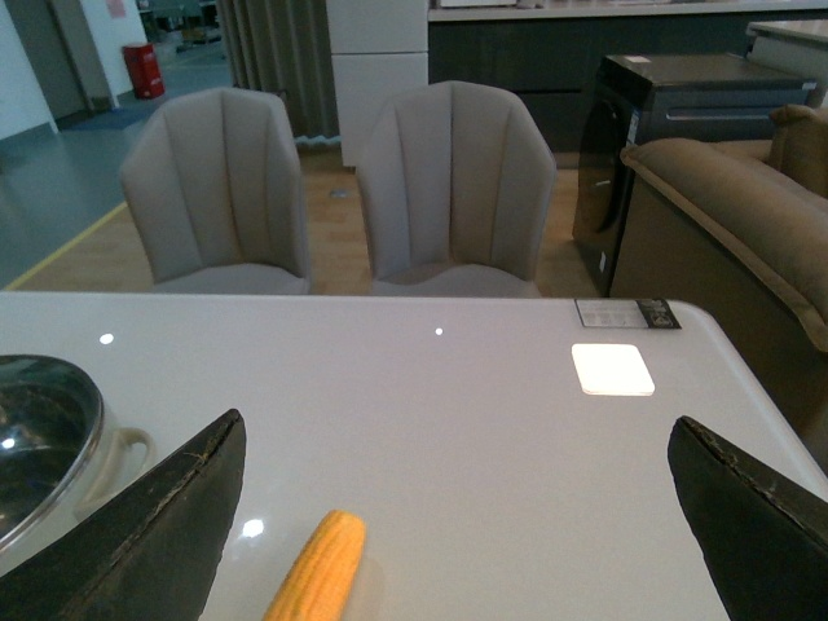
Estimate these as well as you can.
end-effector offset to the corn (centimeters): left by 7.7, down by 27.2, forward by 15.3
